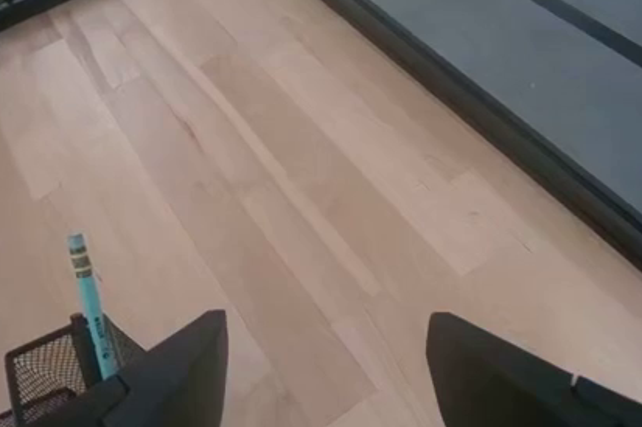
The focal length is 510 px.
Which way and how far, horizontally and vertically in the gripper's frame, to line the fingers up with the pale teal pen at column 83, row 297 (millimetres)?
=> left: 108 millimetres and down: 46 millimetres
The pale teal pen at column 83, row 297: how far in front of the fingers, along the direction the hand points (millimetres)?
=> 124 millimetres
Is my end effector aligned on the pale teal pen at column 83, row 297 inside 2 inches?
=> no
